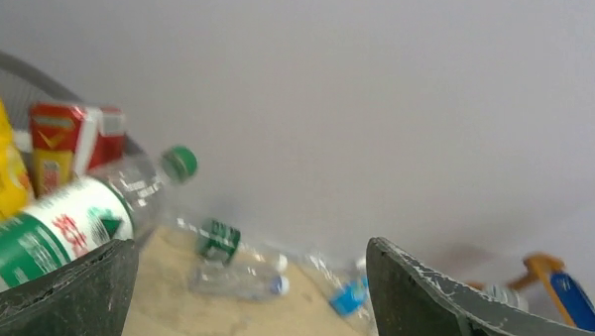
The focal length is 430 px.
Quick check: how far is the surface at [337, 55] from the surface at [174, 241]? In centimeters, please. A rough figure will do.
41 centimeters
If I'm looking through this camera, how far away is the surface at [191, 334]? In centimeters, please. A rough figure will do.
63 centimeters
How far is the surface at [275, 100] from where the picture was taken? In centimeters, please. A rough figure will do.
60 centimeters
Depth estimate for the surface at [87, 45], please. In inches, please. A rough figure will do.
20 inches
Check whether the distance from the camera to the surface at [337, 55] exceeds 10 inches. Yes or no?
yes
